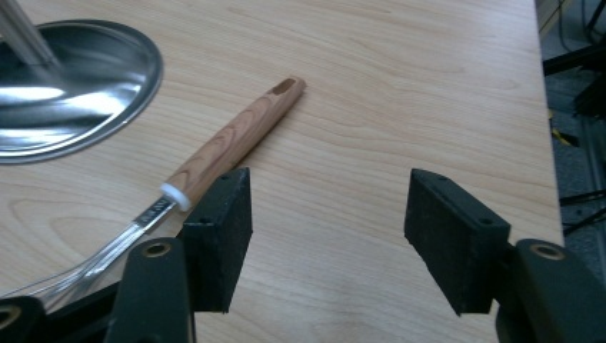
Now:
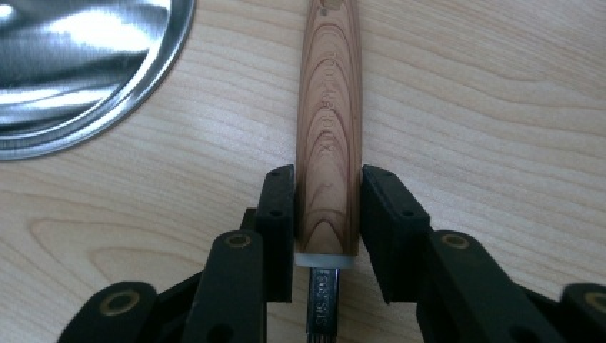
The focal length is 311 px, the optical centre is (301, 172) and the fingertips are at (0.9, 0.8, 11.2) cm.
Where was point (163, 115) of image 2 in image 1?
[126, 140]
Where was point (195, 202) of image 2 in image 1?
[136, 189]
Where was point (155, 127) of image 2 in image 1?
[119, 147]
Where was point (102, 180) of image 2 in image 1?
[73, 176]
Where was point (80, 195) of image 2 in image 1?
[55, 185]
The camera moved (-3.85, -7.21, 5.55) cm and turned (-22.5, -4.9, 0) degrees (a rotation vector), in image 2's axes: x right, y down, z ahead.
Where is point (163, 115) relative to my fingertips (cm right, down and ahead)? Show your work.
Same point in image 1: (126, 140)
Lens distortion: small
Corrected for the turn = (126, 140) rotated by (22.5, 4.9, 0) degrees = (140, 9)
Shift in y = 9 - 115 = -106 px
Pixels from centre = 9 - 172 = -163 px
Depth = (focal length * move down - pixels from centre * move ahead) / shift = (311 * (-7.21) - (-163) * 5.55) / (-106) = (-2242.31 - (-904.65)) / (-106) = -1337.66 / (-106) = 12.6 cm
Right of the camera = (x - centre x) * depth / focal length = (163 - 301) * 12.6 / 311 = -5.6 cm
Down from the camera = (y - centre y) * depth / focal length = (115 - 172) * 12.6 / 311 = -2.3 cm
Offset = (right, down, depth) - fingertips = (-5.6, -2.3, 12.6) - (0.9, 0.8, 11.2) = (-6.5, -3.1, 1.4) cm
Would closing now pinch that exact spot? no
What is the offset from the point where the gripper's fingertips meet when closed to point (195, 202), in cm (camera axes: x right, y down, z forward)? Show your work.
Same point in image 1: (136, 189)
Lens distortion: small
Corrected for the turn = (136, 189) rotated by (22.5, 4.9, 0) degrees = (161, 65)
Shift in y = 65 - 202 = -137 px
Pixels from centre = 65 - 172 = -107 px
Depth = (focal length * move down - pixels from centre * move ahead) / shift = (311 * (-7.21) - (-107) * 5.55) / (-137) = (-2242.31 - (-593.85)) / (-137) = -1648.46 / (-137) = 12.0 cm
Right of the camera = (x - centre x) * depth / focal length = (195 - 301) * 12.0 / 311 = -4.1 cm
Down from the camera = (y - centre y) * depth / focal length = (202 - 172) * 12.0 / 311 = 1.2 cm
Offset = (right, down, depth) - fingertips = (-4.1, 1.2, 12.0) - (0.9, 0.8, 11.2) = (-5.0, 0.4, 0.8) cm
Would closing now pinch that exact spot? no
